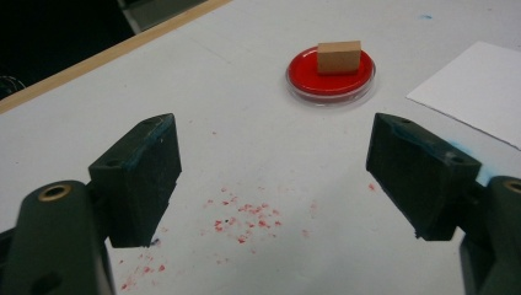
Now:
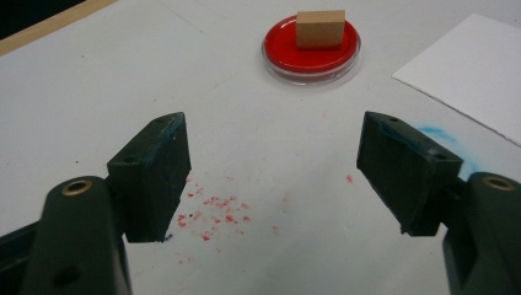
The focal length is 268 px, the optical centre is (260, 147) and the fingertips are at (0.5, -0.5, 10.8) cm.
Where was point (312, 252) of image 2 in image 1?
[341, 253]
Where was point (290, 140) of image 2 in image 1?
[315, 154]
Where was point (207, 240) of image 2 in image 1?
[242, 242]
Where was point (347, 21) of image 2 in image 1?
[362, 50]
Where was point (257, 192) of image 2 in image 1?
[287, 200]
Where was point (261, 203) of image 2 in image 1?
[290, 209]
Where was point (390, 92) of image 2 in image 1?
[405, 111]
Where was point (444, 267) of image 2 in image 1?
[460, 272]
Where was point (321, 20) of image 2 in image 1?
[339, 49]
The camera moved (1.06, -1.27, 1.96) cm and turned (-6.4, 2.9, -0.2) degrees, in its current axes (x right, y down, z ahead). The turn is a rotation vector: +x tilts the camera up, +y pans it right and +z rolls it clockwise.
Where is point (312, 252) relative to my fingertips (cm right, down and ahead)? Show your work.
Same point in image 1: (341, 253)
Lens distortion: small
Corrected for the turn = (341, 253) rotated by (6.4, -2.9, 0.2) degrees = (323, 219)
Parallax in y = 219 − 252 = -33 px
Pixels from centre = 219 − 147 = 72 px
Depth = (focal length × move down − pixels from centre × move ahead) ÷ parallax = (268 × (-1.27) − 72 × 1.96) ÷ (-33) = (-340.36 − 141.12) ÷ (-33) = -481.48 ÷ (-33) = 14.6 cm
Right of the camera = (x − centre x) × depth ÷ focal length = (312 − 260) × 14.6 ÷ 268 = 2.8 cm
Down from the camera = (y − centre y) × depth ÷ focal length = (252 − 147) × 14.6 ÷ 268 = 5.7 cm
From the fingertips = (right, down, depth) − fingertips = (2.8, 5.7, 14.6) − (0.5, -0.5, 10.8) = (2.3, 6.2, 3.8) cm
Between the fingers? no
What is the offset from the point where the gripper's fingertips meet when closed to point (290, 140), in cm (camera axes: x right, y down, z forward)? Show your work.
Same point in image 1: (315, 154)
Lens distortion: small
Corrected for the turn = (315, 154) rotated by (6.4, -2.9, 0.2) degrees = (301, 124)
Parallax in y = 124 − 140 = -16 px
Pixels from centre = 124 − 147 = -23 px
Depth = (focal length × move down − pixels from centre × move ahead) ÷ parallax = (268 × (-1.27) − (-23) × 1.96) ÷ (-16) = (-340.36 − (-45.08)) ÷ (-16) = -295.28 ÷ (-16) = 18.5 cm
Right of the camera = (x − centre x) × depth ÷ focal length = (290 − 260) × 18.5 ÷ 268 = 2.1 cm
Down from the camera = (y − centre y) × depth ÷ focal length = (140 − 147) × 18.5 ÷ 268 = -0.5 cm
From the fingertips = (right, down, depth) − fingertips = (2.1, -0.5, 18.5) − (0.5, -0.5, 10.8) = (1.6, 0.0, 7.7) cm
Between the fingers? no
